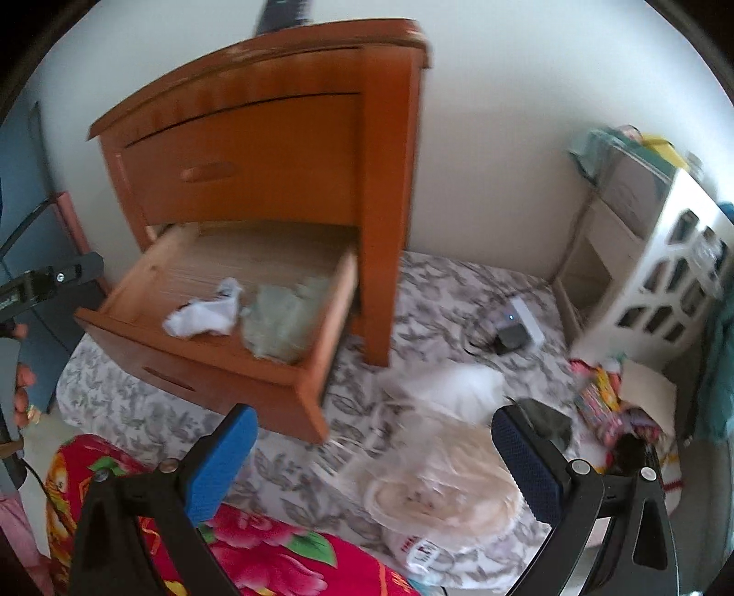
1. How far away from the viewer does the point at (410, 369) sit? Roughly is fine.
I'd estimate 19in.
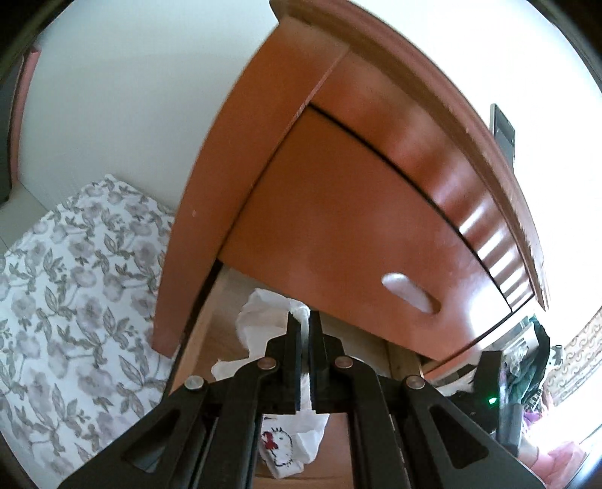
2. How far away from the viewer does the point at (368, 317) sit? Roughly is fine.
I'd estimate 9in.
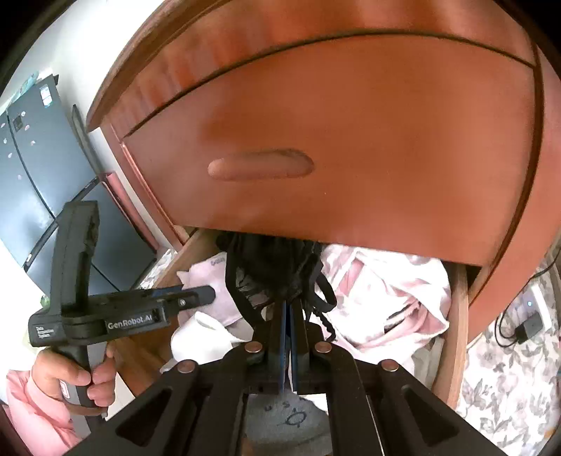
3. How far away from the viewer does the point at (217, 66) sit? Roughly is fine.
I'd estimate 4in.
